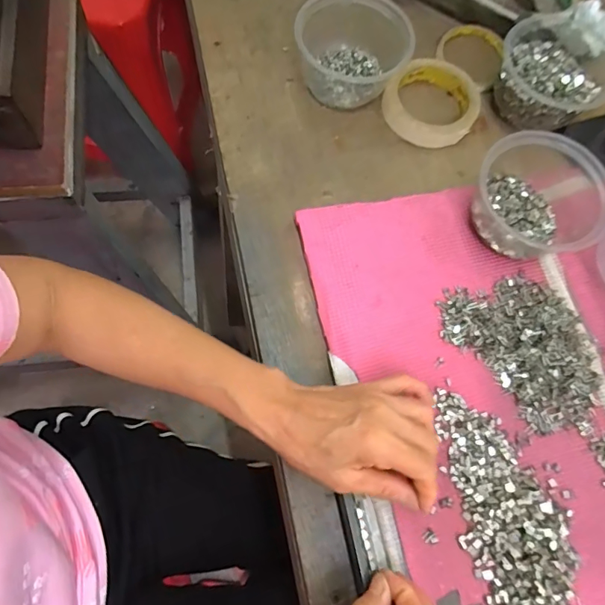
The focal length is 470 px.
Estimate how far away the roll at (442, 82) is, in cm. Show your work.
Endpoints: (381, 104), (480, 104)
True size ≈ 10.4 cm
Size in pixels = 480 − 381 = 99 px
Depth = focal length × true size / size in pixels = 470 × 10.4 / 99 = 49.4 cm
